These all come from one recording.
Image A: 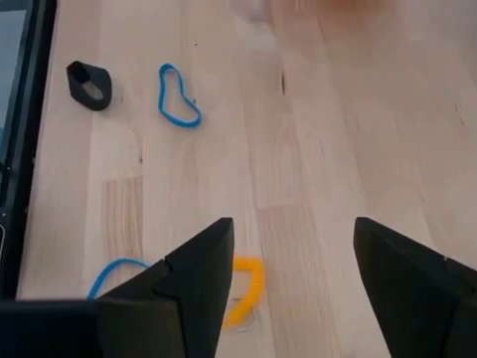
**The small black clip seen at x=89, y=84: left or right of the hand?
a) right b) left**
b) left

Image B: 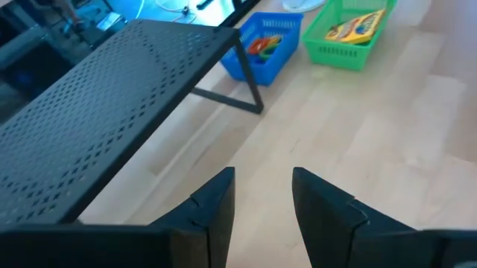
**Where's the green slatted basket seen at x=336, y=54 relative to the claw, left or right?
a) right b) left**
a) right

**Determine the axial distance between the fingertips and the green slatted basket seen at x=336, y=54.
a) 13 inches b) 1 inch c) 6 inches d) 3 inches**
a) 13 inches

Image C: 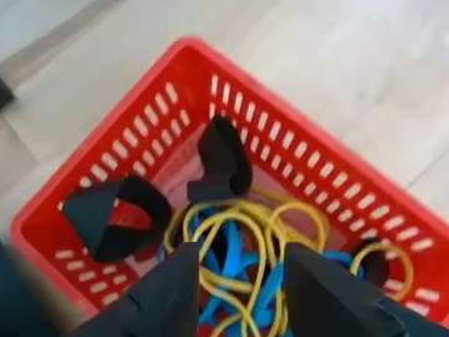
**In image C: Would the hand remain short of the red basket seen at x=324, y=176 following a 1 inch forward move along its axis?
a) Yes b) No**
a) Yes

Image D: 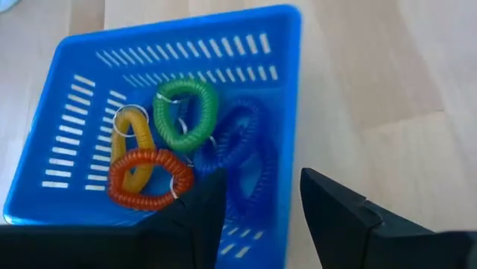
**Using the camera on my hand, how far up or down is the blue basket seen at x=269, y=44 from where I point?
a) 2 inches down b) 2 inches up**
b) 2 inches up

